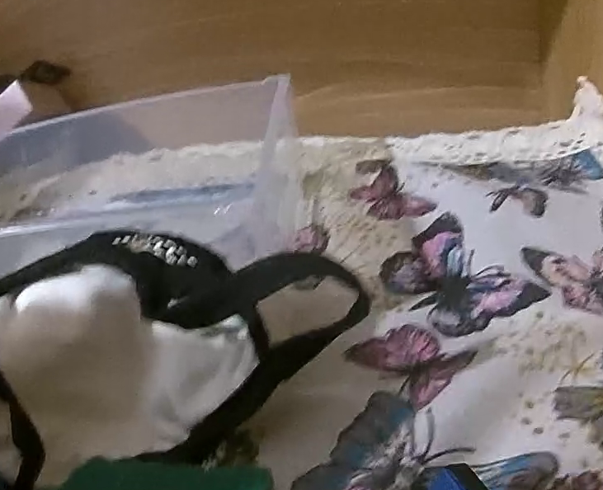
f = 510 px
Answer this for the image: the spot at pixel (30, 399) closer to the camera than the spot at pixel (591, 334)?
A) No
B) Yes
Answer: B)
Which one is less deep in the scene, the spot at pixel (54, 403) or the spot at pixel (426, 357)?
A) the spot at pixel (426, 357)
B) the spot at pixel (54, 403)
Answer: B)
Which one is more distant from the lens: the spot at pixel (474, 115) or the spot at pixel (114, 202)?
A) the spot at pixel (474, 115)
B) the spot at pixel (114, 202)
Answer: A)
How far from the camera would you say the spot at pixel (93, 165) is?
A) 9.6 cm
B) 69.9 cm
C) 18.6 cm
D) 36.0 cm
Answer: D)
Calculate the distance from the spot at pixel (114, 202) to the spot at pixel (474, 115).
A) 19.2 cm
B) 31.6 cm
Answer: B)
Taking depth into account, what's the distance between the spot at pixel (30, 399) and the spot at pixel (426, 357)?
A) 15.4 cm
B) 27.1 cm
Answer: A)
